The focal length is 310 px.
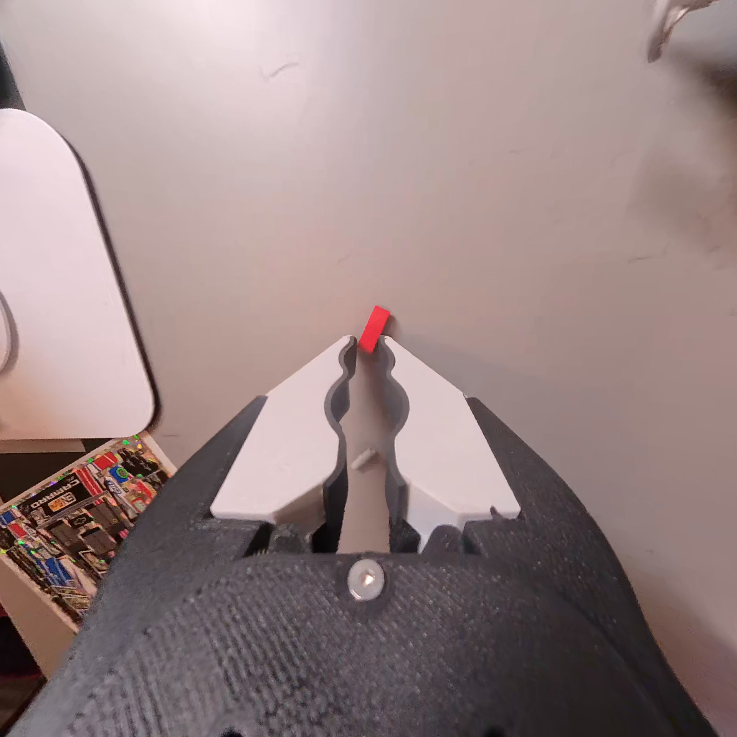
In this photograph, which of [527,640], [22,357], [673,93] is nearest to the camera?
[527,640]

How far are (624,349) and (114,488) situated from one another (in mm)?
311

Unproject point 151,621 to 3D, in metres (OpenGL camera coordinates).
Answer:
(-0.032, -0.037, -0.045)

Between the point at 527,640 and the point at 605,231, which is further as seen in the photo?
the point at 605,231

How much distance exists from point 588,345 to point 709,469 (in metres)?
0.09

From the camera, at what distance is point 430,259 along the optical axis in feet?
0.46

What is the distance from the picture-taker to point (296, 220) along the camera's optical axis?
0.471 feet

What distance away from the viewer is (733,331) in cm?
13.3

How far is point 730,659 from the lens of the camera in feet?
0.61

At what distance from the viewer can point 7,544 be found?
243 mm

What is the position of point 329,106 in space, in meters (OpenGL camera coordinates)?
(-0.016, 0.108, -0.128)

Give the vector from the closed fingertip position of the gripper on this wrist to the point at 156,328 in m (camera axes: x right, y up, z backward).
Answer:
(-0.116, 0.007, -0.017)

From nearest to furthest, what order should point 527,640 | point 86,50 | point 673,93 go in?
point 527,640
point 673,93
point 86,50

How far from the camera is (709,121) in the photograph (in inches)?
4.47

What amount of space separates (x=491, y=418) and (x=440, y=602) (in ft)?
0.17

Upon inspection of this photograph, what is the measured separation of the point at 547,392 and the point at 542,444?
0.095 feet

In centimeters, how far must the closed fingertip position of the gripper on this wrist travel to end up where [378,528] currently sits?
12.1

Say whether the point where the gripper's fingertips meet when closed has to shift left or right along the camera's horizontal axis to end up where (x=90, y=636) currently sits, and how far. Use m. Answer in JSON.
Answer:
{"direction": "left", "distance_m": 0.042}

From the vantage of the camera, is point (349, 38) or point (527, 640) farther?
point (349, 38)

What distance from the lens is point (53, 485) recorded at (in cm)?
21.7

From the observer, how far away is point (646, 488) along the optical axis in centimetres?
16.0

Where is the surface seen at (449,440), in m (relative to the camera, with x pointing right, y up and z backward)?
(0.021, -0.019, -0.081)

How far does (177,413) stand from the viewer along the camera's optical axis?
0.18 metres

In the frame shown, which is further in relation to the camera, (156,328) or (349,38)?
(156,328)

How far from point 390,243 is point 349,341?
0.170 ft

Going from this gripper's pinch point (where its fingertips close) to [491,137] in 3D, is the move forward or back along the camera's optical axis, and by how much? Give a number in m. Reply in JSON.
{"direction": "back", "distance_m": 0.029}

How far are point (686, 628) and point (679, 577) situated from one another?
4.1 centimetres
